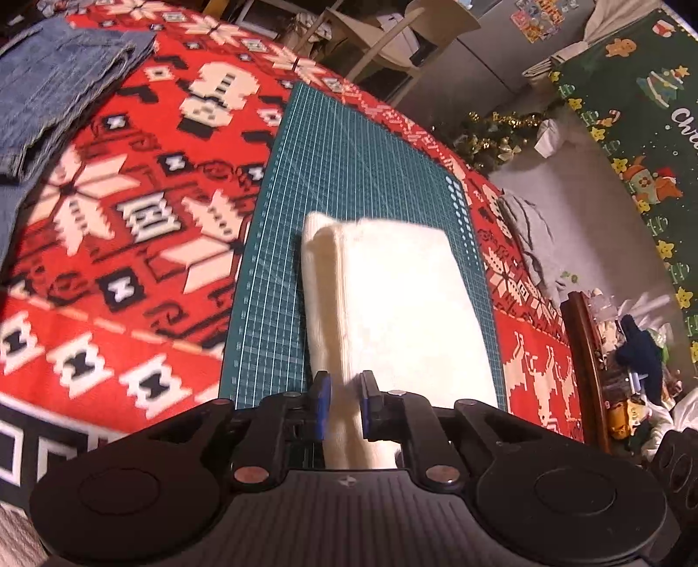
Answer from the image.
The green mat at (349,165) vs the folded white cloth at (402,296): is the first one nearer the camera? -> No
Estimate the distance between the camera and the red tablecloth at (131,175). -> 17.1 cm
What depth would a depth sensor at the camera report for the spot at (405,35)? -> 114.2 cm
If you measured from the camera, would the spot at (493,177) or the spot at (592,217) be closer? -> The spot at (592,217)
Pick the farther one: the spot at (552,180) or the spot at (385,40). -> The spot at (552,180)
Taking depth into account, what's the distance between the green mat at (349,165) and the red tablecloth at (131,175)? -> 21.4 cm
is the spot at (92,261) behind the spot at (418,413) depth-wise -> Yes
